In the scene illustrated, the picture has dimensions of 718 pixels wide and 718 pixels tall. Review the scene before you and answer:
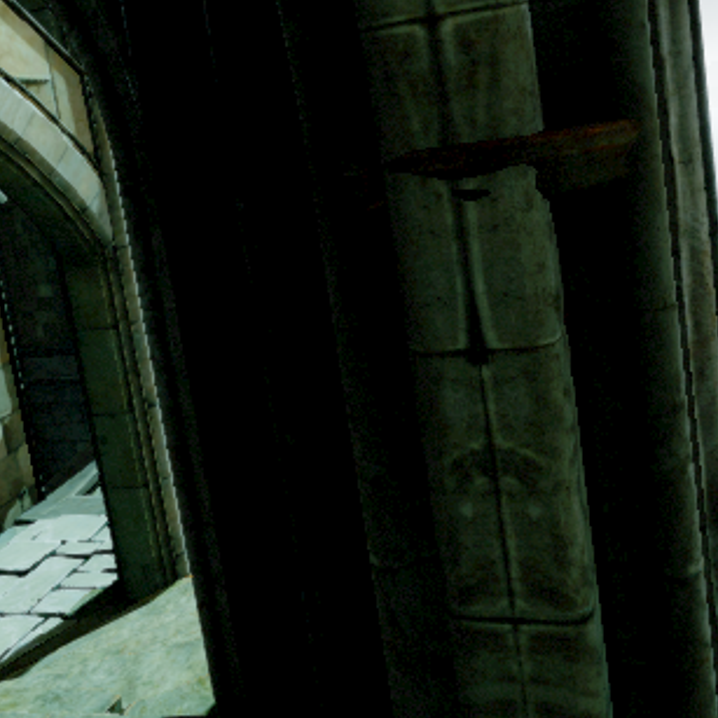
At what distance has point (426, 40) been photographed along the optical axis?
123 centimetres

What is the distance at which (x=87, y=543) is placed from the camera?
11.4 metres

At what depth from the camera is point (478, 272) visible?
1366mm

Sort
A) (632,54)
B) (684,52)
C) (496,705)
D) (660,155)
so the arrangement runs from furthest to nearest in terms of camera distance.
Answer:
(496,705) → (684,52) → (660,155) → (632,54)

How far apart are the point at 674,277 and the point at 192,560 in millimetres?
3148

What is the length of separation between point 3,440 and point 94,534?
7.33ft

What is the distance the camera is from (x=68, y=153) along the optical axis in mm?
7504

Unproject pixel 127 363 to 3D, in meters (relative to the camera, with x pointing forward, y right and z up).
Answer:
(8.54, -2.50, 0.03)

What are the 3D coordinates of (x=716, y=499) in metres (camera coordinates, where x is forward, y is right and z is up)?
(1.79, 0.84, -0.31)

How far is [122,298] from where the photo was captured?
8363 mm

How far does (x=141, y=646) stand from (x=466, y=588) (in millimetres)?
6336

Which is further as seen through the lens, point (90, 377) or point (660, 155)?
point (90, 377)

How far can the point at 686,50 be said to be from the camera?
4.86 feet

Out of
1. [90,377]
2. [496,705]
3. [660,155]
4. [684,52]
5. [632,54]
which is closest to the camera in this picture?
[632,54]

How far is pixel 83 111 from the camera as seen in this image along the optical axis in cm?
772

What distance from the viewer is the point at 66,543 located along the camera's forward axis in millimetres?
11492

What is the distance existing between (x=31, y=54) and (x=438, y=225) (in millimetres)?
7110

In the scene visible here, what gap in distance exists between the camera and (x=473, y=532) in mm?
1548

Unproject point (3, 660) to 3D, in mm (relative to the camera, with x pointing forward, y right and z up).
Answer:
(9239, -3804, -3121)

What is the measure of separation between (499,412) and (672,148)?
0.70 meters

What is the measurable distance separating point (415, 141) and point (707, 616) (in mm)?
1158

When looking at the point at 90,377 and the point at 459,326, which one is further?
the point at 90,377

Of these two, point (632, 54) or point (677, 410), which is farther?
point (677, 410)
